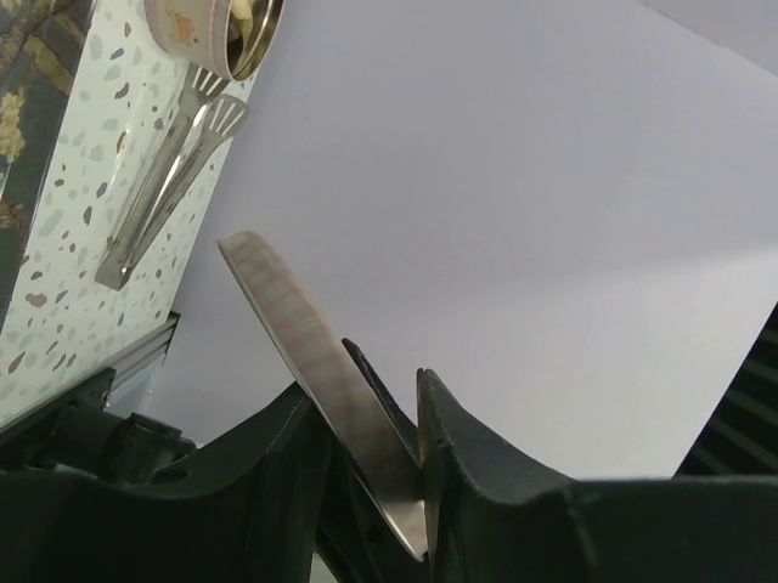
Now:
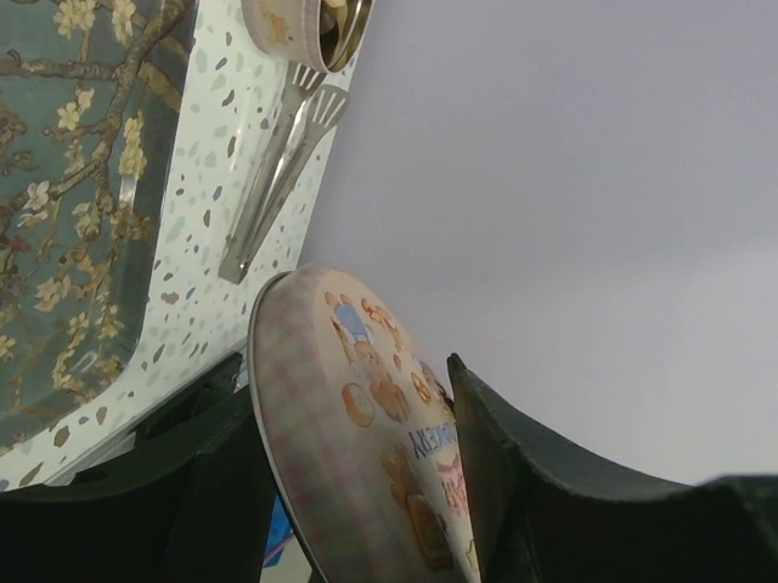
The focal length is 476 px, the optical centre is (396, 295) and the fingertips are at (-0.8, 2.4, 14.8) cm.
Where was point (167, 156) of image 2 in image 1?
[50, 140]
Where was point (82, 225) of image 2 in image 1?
out of view
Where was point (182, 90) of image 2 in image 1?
[75, 73]
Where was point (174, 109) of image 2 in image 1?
[63, 92]
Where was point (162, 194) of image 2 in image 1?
[39, 182]
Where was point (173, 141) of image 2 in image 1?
[59, 126]
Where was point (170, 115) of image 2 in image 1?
[58, 98]
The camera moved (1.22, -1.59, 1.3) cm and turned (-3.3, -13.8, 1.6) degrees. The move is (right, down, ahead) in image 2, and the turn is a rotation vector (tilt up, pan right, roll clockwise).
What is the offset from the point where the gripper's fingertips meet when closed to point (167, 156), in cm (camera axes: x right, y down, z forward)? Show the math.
Same point in image 1: (50, 140)
Lens distortion: small
With the camera's turn undone = (50, 140) rotated by (3.3, 13.8, -1.6) degrees = (193, 138)
Parallax in x = 193 - 167 = 26 px
Pixels from centre = 193 - 396 = -203 px
Depth = (focal length * move right - pixels from centre * move ahead) / parallax = (476 * 1.22 - (-203) * 1.3) / 26 = (580.72 - (-263.9)) / 26 = 844.62 / 26 = 32.5 cm
Right of the camera ~ -15.9 cm
Down from the camera ~ -9.6 cm
From the fingertips = (right, down, depth) - fingertips = (-15.9, -9.6, 32.5) - (-0.8, 2.4, 14.8) = (-15.1, -12.0, 17.7) cm
Between the fingers? no
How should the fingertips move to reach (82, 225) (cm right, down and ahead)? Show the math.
Same point in image 1: out of view, so can't triangulate
Estimated depth ~ 29.4 cm
Right of the camera ~ -19.7 cm
Down from the camera ~ -4.4 cm
From the fingertips = (right, down, depth) - fingertips = (-19.7, -4.4, 29.4) - (-0.8, 2.4, 14.8) = (-18.9, -6.8, 14.6) cm
Between the fingers? no
